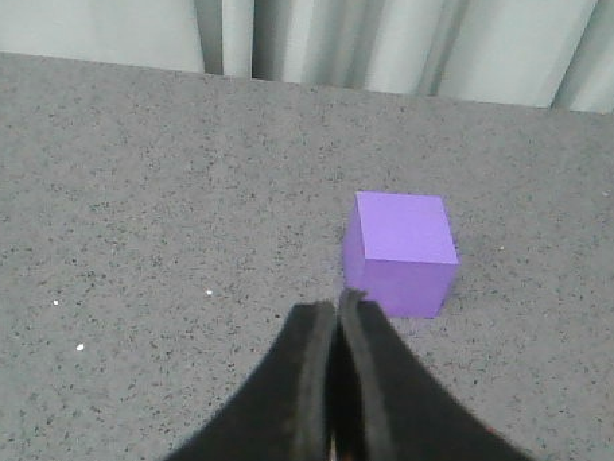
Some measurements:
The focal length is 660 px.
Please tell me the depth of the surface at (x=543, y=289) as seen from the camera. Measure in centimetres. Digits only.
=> 48.9
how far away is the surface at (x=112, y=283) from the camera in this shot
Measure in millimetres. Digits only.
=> 445
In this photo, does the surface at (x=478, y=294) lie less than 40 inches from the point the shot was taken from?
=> Yes
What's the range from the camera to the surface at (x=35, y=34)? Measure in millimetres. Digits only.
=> 600
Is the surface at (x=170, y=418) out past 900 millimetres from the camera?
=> No
